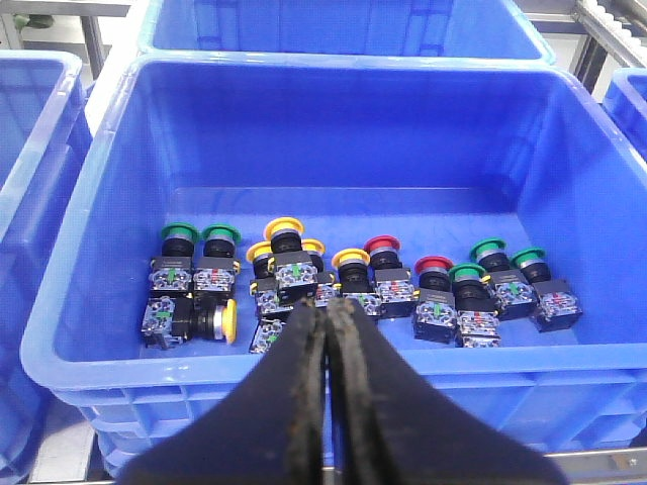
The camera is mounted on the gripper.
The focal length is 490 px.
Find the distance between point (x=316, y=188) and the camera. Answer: 0.582 metres
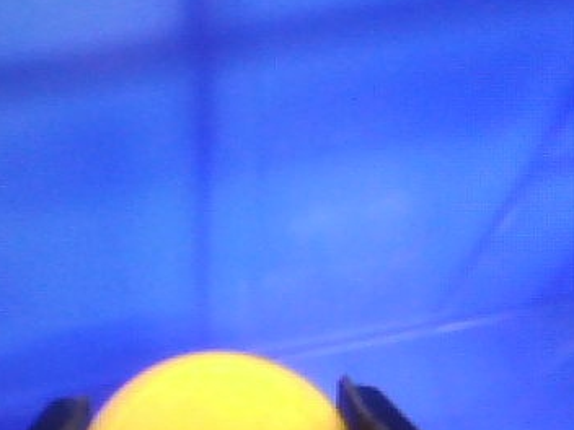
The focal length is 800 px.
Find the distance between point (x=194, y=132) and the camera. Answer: 0.125 metres
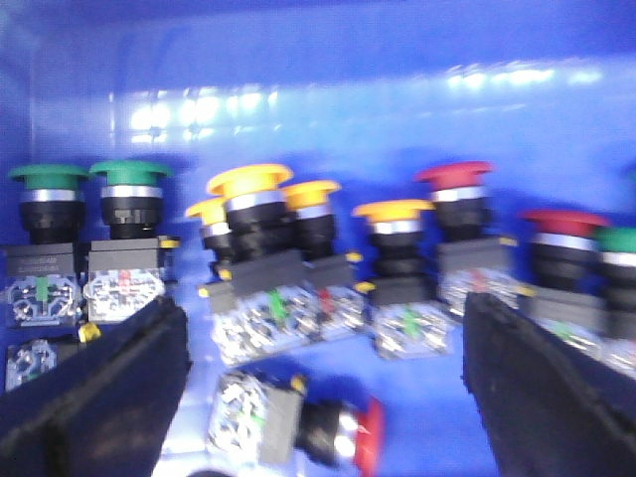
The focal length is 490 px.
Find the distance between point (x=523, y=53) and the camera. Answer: 0.270 metres
